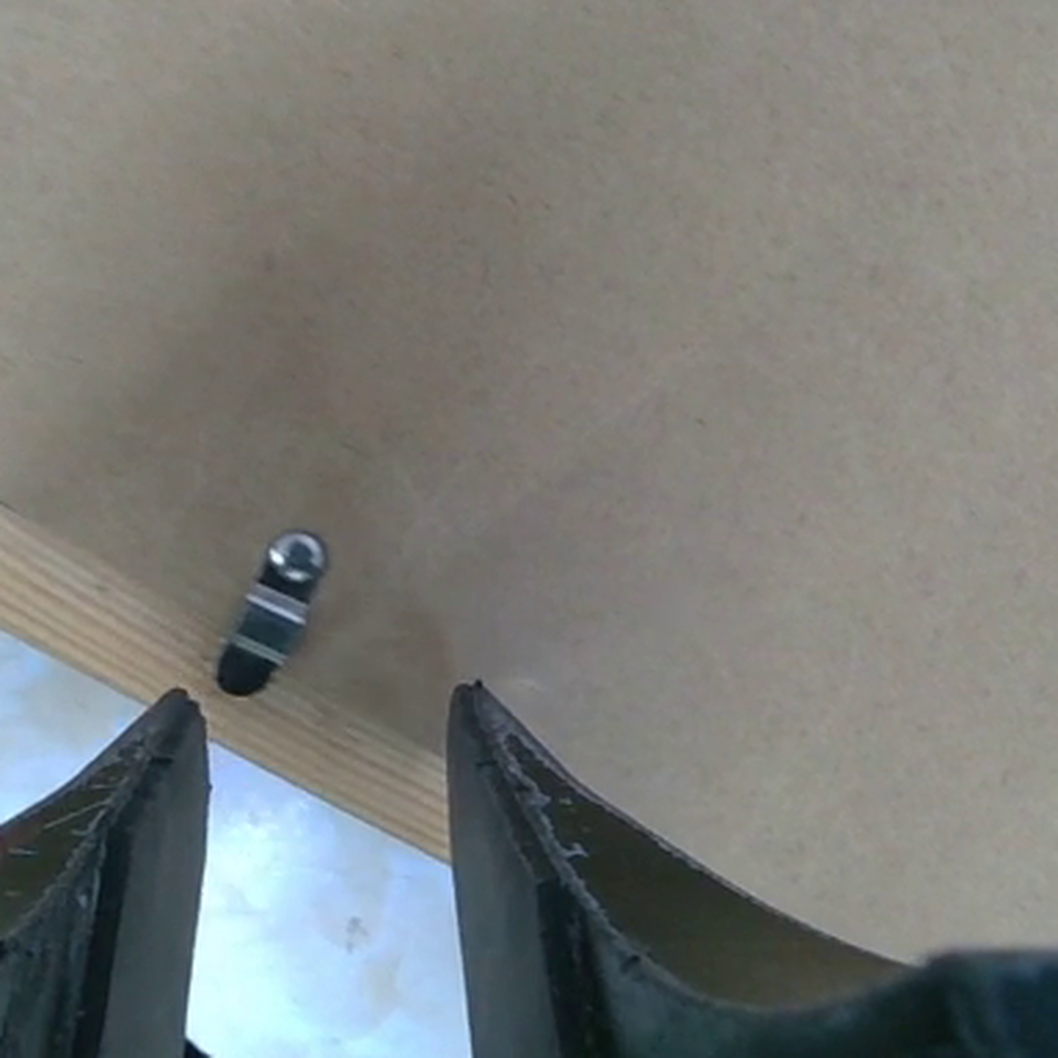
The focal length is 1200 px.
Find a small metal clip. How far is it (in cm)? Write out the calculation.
Location: (271, 615)
Edges: (239, 696), (311, 532)
Size in the image = √((311 − 239)² + (696 − 532)²) = 179 px
Real size ≈ 2.4 cm
Distance = focal length × real size / size in the image = 1200 × 2.4 / 179 = 16.1 cm
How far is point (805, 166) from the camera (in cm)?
15.6
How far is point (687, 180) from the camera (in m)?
0.155
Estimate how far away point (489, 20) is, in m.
0.148
